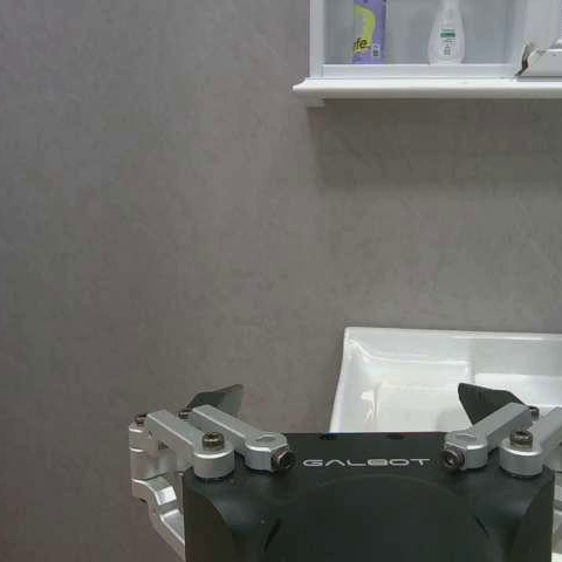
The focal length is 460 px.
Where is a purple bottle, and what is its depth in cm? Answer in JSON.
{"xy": [368, 52], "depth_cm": 62.9}
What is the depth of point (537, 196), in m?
0.73
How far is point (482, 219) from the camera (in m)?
0.75
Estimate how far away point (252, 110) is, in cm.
74.5
